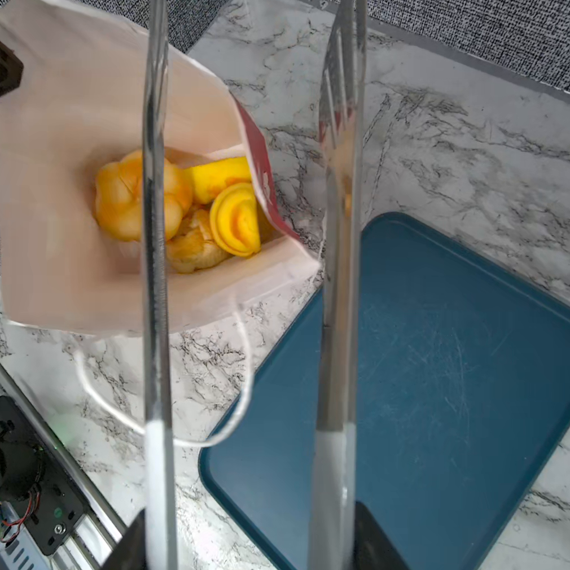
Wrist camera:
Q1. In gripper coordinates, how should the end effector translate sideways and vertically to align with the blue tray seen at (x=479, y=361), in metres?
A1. 0.242m to the right, 0.132m down

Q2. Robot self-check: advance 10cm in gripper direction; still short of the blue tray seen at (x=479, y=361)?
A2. yep

